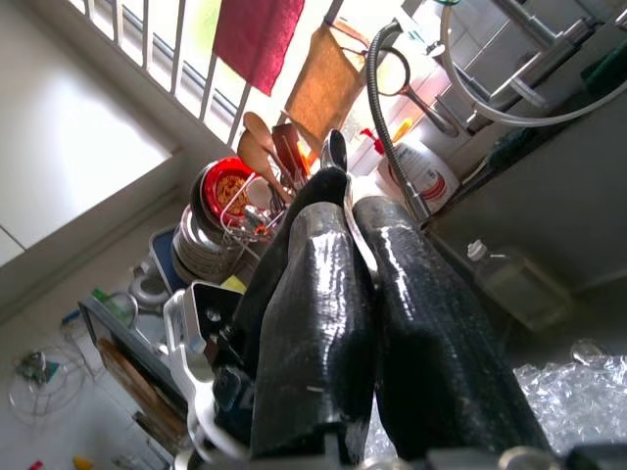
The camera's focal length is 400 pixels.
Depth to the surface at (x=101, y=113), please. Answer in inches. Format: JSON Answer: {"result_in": 42.7}
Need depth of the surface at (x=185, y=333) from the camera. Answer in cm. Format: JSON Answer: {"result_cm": 18.7}
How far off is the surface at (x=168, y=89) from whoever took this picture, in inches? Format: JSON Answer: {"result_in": 40.3}
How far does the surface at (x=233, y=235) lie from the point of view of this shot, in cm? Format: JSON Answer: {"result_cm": 79.9}
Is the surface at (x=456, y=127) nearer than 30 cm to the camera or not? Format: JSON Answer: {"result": false}
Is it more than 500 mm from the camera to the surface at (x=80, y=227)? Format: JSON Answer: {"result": true}
